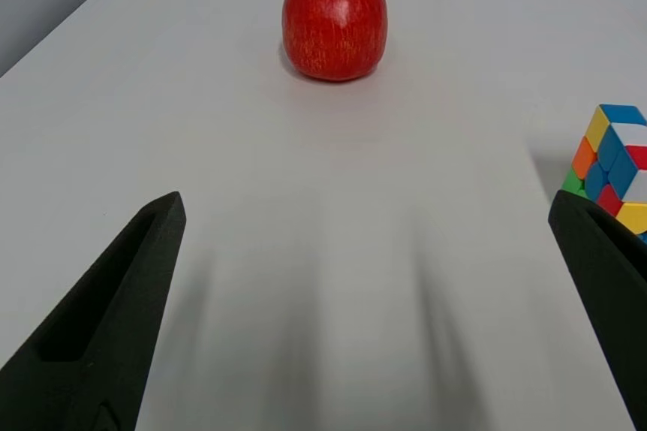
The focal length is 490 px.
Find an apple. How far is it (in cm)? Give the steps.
Pixel: (335, 5)
Edges: (282, 24), (386, 24)
Size in pixels = 386 − 282 = 104 px
Actual size ≈ 7.4 cm
Distance from the camera = focal length × actual size / size in pixels = 490 × 7.4 / 104 = 34.9 cm
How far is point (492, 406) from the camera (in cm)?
17.8
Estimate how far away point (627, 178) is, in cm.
21.0
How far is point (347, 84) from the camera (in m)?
0.366
